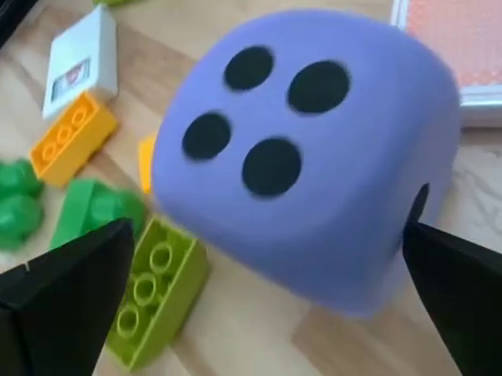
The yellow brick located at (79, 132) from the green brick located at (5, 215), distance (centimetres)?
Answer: About 7.7cm apart.
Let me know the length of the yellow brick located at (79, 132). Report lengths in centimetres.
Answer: 6.6cm or so.
